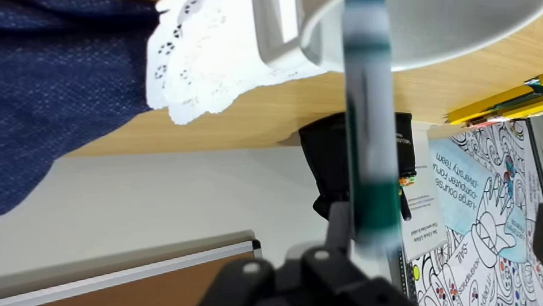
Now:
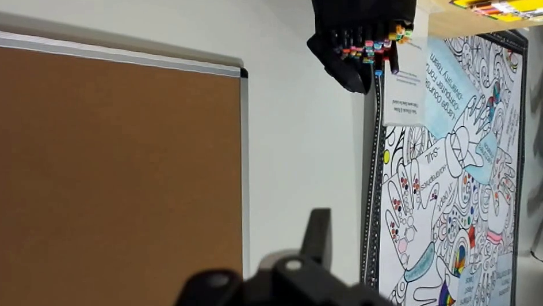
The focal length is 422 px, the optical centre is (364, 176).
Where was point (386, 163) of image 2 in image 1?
[418, 280]
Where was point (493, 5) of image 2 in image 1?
[489, 120]
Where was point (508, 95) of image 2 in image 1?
[522, 164]
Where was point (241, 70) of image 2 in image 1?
[253, 242]
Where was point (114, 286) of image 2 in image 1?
out of view
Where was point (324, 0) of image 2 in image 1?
[321, 165]
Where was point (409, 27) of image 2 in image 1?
[412, 173]
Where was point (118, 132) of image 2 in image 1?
out of view
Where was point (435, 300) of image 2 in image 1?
out of view
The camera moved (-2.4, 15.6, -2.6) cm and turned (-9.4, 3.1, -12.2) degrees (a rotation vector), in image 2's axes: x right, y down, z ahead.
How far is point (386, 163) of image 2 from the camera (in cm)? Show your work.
Same point in image 1: (418, 280)
Lens distortion: small
Corrected for the turn = (418, 280) rotated by (9.4, -3.1, 12.2) degrees = (379, 215)
Shift in y = 215 − 163 = 52 px
Pixels from centre = 215 − 176 = 39 px
Depth = (focal length × move down − pixels from centre × move ahead) / shift = (422 × 15.6 − 39 × (-2.6)) / 52 = (6583.2 − (-101.4)) / 52 = 6684.6 / 52 = 128.6 cm
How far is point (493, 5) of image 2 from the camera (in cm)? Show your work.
Same point in image 1: (489, 120)
Lens distortion: small
Corrected for the turn = (489, 120) rotated by (9.4, -3.1, 12.2) degrees = (485, 75)
Shift in y = 75 − 5 = 70 px
Pixels from centre = 75 − 176 = -101 px
Depth = (focal length × move down − pixels from centre × move ahead) / shift = (422 × 15.6 − (-101) × (-2.6)) / 70 = (6583.2 − 262.6) / 70 = 6320.6 / 70 = 90.3 cm
